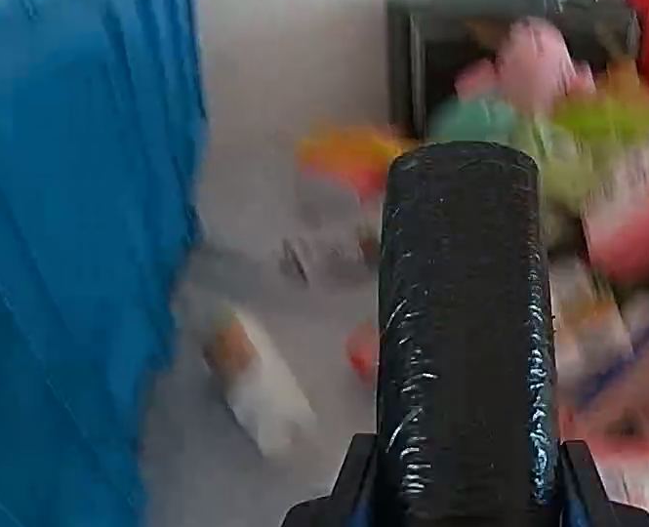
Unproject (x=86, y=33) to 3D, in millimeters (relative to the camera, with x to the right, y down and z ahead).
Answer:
(-120, -109, 262)

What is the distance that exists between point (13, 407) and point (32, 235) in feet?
0.219

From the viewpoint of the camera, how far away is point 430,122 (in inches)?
24.44

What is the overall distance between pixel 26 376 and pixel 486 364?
0.188m

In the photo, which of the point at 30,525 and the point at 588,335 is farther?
the point at 588,335

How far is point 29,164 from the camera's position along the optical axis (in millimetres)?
219

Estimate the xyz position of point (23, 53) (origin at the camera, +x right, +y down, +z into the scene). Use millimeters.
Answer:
(-128, -85, 216)

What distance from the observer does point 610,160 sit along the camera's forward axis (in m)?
0.431

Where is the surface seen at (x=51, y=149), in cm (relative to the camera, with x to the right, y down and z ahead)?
(-12.0, -4.8, 23.7)

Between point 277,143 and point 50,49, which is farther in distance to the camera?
point 277,143

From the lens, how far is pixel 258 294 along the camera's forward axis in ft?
1.703

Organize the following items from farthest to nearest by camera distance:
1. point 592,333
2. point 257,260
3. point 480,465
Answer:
point 257,260 > point 592,333 > point 480,465

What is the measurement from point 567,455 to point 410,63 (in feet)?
1.826

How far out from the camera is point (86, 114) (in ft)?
0.877

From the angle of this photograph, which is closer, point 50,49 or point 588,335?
point 50,49

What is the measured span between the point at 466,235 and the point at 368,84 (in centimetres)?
64.5

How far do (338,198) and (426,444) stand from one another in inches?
19.33

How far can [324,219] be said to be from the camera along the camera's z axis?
56.9cm

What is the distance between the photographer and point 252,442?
0.403 metres

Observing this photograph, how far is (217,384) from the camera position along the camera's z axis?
439 mm

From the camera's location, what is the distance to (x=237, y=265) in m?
0.555

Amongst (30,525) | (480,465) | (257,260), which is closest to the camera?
(480,465)

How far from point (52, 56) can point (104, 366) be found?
5.93 inches
